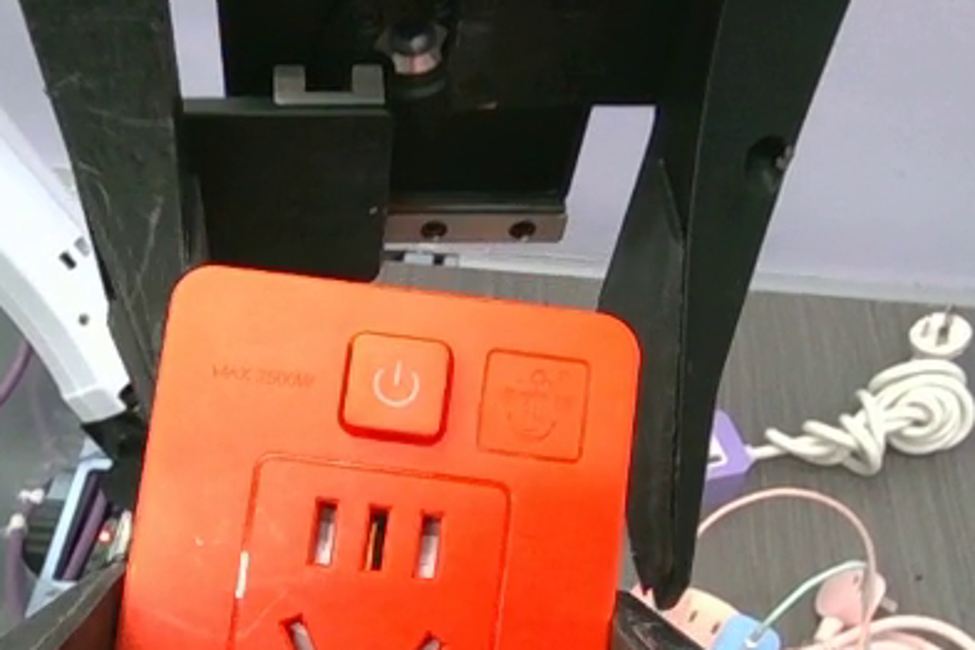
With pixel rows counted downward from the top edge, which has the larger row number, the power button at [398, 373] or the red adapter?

The red adapter.

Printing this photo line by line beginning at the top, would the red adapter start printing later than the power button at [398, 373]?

Yes.

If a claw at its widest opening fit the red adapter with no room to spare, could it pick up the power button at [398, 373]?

Yes.

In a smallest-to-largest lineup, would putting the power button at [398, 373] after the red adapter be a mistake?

Yes.

